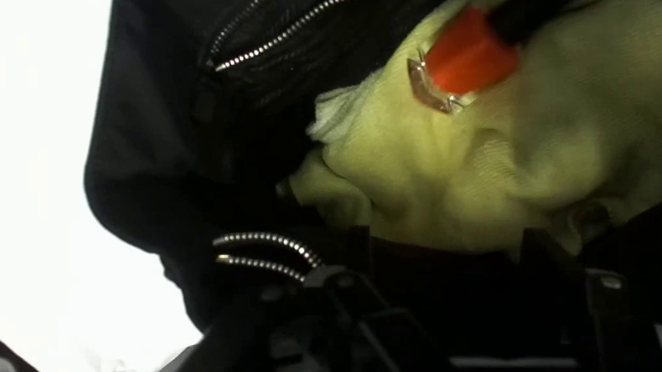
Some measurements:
Operator: How much deeper does the spot at pixel (396, 54) sit in the image than the spot at pixel (644, 108)? (Unit: m) Digits only.
Robot: 0.044
Operator: How much deeper does the spot at pixel (61, 31) sit in the image than the red-orange nail polish at (470, 56)? (Unit: m) Digits only.
Robot: 0.099
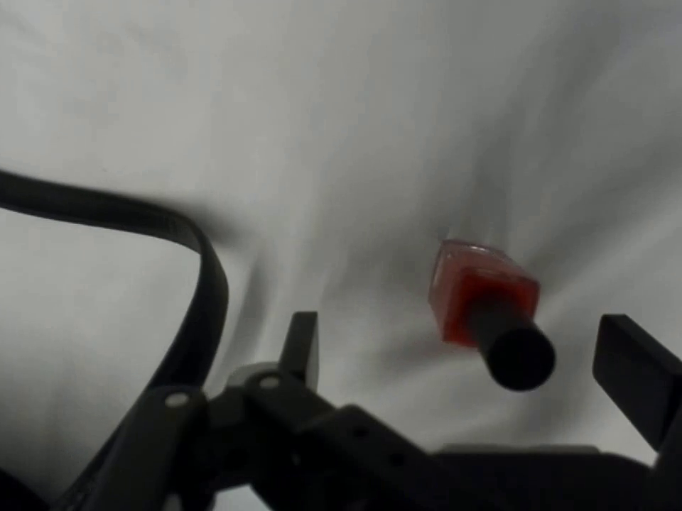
Operator: How much deeper does the spot at pixel (560, 277) sit in the image than the slim black cylindrical cap at (492, 312)? (Unit: m) Digits only.
Robot: 0.057
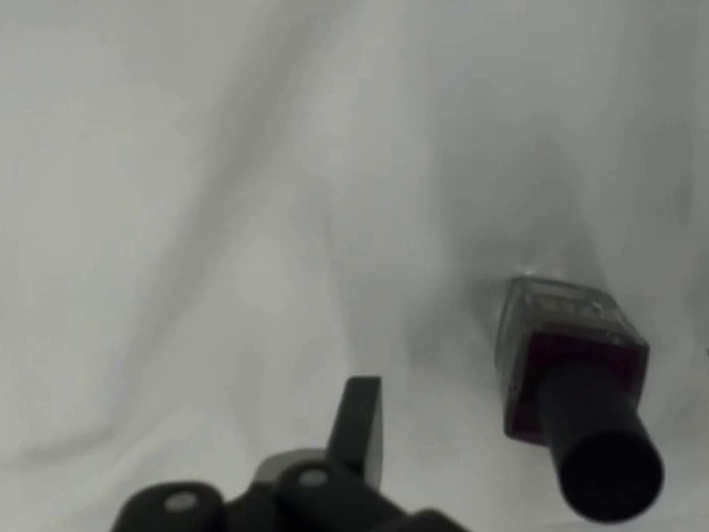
Operator: How much deeper does the spot at pixel (670, 259) sit in the image than the nail polish bottle at (565, 321)? (Unit: m) Digits only.
Robot: 0.032
